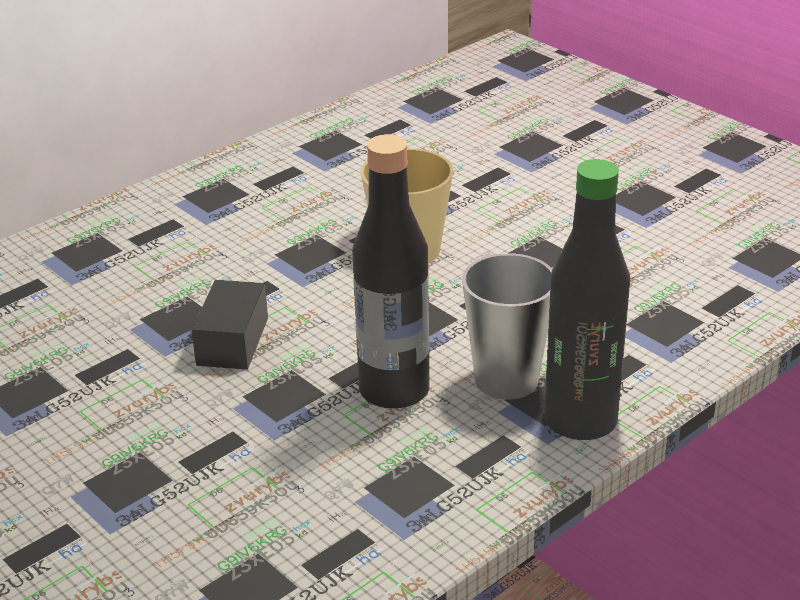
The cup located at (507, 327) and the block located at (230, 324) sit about 245 mm from each other.
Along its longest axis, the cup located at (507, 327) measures 121 mm.
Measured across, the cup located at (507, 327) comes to 64 mm.
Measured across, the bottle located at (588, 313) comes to 58 mm.
